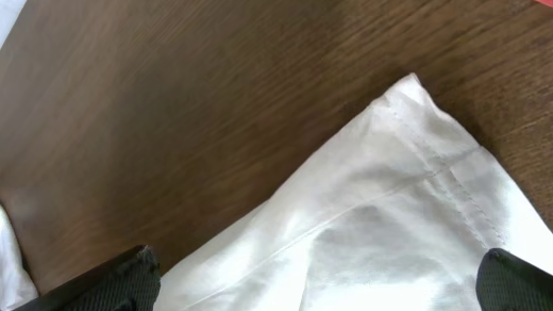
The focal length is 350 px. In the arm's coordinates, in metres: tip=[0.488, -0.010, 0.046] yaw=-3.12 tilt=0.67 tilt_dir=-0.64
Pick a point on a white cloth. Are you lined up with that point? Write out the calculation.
White cloth: at (353, 255)
Spot straight below the gripper: (385, 221)
Offset right in the image ~ -0.013 m
Offset up in the image ~ -0.017 m
Image right, in the arm's axes = (cos(yaw), sin(yaw)) = (cos(-3.12), sin(-3.12)) = (-1.000, -0.022)
Image up, in the arm's axes = (-sin(yaw), cos(yaw)) = (0.022, -1.000)
Move = offset right * image right + offset up * image up = -0.013 * (-1.000, -0.022) + (-0.017) * (0.022, -1.000) = (0.013, 0.017) m
New position = tip + move = (0.488, -0.010) + (0.013, 0.017) = (0.501, 0.007) m
Distance to move = sqrt(0.013**2 + 0.017**2) = 0.021 m
Lined up (within 0.02 m)? 0.021 >= 0.02, so no
